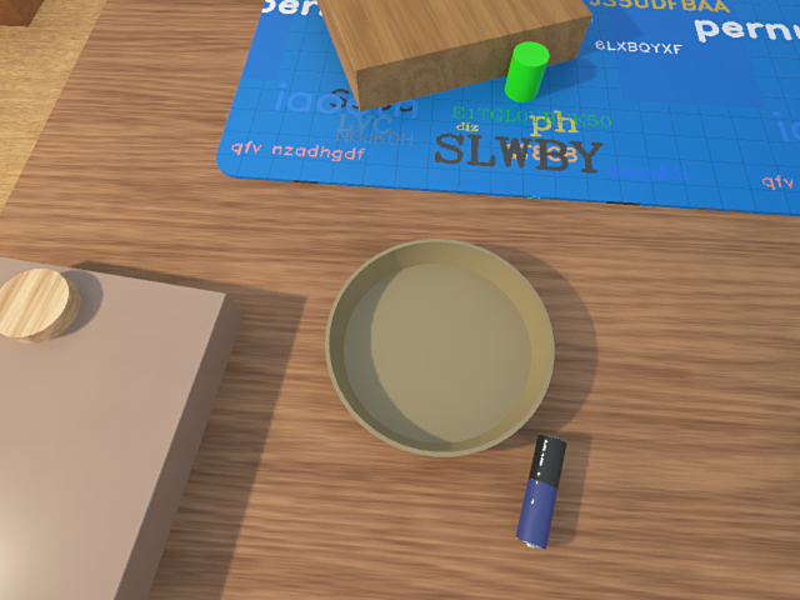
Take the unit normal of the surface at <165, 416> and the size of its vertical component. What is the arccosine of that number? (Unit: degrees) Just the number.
0
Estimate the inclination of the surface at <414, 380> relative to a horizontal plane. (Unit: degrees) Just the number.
0
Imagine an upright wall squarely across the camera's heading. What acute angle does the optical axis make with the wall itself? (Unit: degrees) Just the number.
24
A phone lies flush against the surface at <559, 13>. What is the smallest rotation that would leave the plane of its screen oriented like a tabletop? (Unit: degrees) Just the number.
0
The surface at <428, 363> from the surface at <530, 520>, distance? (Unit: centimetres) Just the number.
9
